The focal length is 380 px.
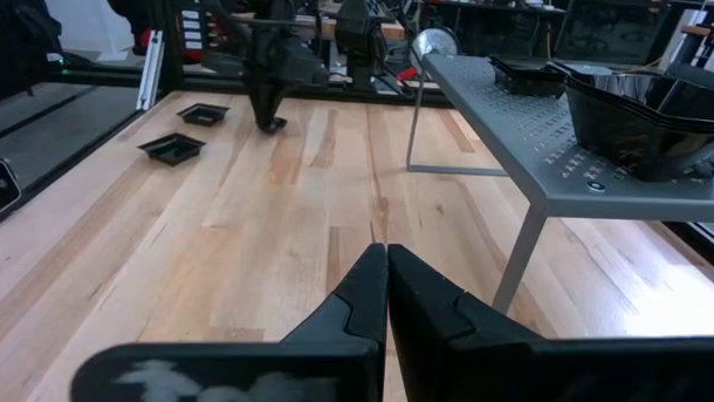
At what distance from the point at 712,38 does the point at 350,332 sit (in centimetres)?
432.6

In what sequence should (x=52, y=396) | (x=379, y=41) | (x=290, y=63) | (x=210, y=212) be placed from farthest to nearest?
(x=379, y=41)
(x=290, y=63)
(x=210, y=212)
(x=52, y=396)

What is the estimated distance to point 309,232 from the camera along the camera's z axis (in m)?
0.39

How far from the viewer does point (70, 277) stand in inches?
12.28

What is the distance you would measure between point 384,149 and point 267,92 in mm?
190

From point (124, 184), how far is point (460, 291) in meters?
0.47

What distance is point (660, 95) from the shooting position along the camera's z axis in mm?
238

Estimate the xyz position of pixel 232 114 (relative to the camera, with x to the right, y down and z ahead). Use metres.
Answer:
(-0.214, -0.149, 0.648)

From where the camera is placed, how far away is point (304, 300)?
1.024 feet

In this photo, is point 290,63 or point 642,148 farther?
point 290,63

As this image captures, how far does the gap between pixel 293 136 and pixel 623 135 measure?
18.29 inches

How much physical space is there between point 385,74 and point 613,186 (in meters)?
0.62

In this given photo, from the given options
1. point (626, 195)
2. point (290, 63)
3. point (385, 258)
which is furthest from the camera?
point (290, 63)

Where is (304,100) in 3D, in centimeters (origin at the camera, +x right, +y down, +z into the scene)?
(-10.1, -19.6, 73.9)

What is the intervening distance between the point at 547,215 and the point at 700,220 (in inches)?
3.09

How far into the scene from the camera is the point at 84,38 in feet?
9.64

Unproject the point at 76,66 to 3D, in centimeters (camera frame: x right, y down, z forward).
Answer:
(-55.2, -26.5, 73.7)

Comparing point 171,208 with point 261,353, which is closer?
point 261,353

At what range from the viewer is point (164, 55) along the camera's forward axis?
687mm

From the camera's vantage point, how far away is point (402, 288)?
8.5 cm

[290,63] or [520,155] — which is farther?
[290,63]

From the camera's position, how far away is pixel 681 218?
0.615ft

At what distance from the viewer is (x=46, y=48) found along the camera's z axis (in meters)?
0.70
